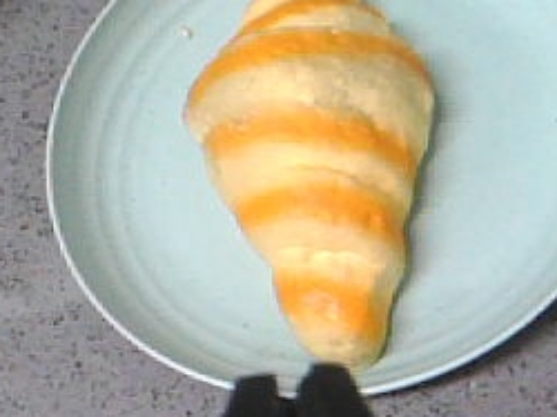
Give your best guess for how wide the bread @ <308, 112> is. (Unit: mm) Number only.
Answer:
74
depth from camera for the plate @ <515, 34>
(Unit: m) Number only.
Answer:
0.389
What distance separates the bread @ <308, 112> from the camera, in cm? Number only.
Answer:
34.1
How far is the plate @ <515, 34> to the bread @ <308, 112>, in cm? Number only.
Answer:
9.3
